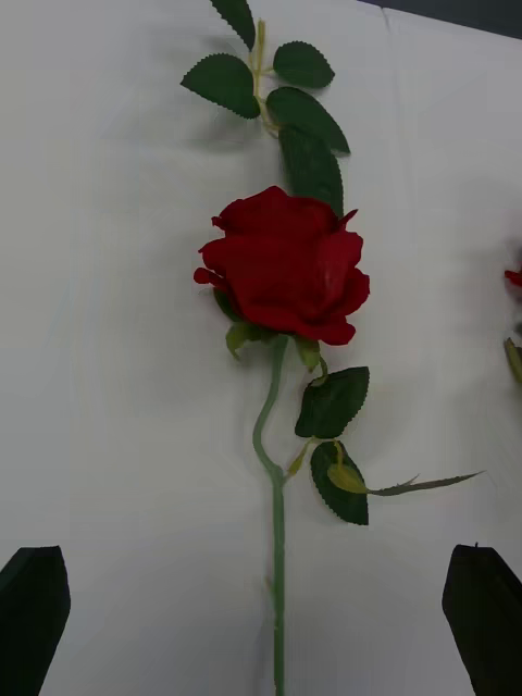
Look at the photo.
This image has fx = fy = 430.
<question>Under 0.2 m from the camera, the loose leaf sprig @ <270, 95>? Answer yes or no.</question>
<answer>no</answer>
<question>Under 0.14 m from the camera, the point at <199, 414>? Answer yes or no.</question>
<answer>no</answer>
<question>Under 0.13 m from the camera, the thin green stem @ <274, 522>? Answer yes or no.</question>
<answer>no</answer>
<question>Under 0.19 m from the camera, the point at <451, 430>? Answer yes or no.</question>
<answer>no</answer>
<question>Under 0.4 m from the camera, the point at <171, 435>? Answer yes or no.</question>
<answer>yes</answer>
